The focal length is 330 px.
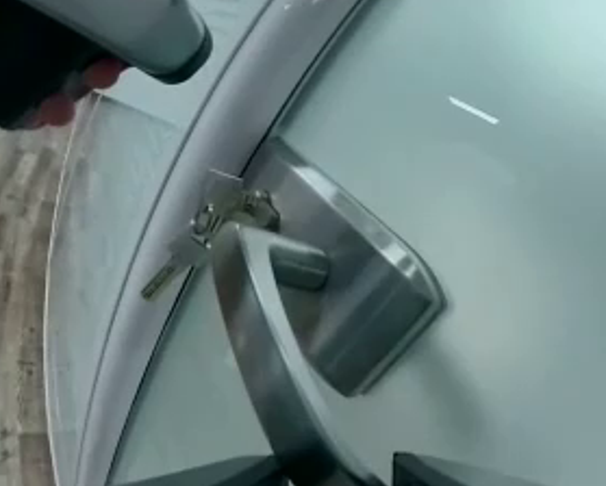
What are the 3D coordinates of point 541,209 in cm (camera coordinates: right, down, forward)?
(9.9, -1.7, 11.7)

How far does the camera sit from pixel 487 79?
0.479ft

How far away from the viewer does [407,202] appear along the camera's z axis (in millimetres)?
165

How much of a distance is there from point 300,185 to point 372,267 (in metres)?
0.075

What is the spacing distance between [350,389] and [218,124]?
0.196 metres

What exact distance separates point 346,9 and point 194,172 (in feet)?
0.522

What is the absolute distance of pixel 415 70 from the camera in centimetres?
17.8

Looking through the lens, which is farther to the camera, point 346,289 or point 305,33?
point 305,33

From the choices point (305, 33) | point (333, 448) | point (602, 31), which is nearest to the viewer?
point (333, 448)

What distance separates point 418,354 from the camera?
0.142 m

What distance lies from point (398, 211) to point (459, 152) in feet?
0.140

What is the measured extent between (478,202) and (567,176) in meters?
0.041

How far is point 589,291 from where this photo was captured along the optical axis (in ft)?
0.318

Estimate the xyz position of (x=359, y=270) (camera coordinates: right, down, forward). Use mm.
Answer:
(28, 13, 160)

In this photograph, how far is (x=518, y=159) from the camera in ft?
0.422

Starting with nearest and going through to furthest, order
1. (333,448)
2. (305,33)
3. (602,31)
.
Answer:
1. (333,448)
2. (602,31)
3. (305,33)

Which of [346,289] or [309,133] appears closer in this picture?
[346,289]

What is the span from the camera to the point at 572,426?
88 mm

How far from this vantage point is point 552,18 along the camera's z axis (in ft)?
0.410

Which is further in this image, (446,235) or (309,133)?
(309,133)

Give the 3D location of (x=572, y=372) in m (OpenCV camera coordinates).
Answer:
(0.102, 0.047, 0.094)

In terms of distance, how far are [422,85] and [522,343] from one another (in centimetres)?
14.7

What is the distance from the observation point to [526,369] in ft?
0.349
